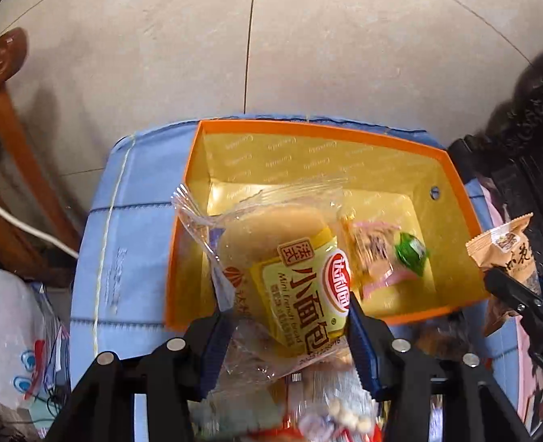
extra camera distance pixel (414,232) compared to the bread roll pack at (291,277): 25.7 centimetres
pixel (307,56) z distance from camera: 29.6 centimetres
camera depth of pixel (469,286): 22.6 centimetres
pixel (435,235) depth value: 30.9 centimetres
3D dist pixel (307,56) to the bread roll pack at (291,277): 33.4 centimetres
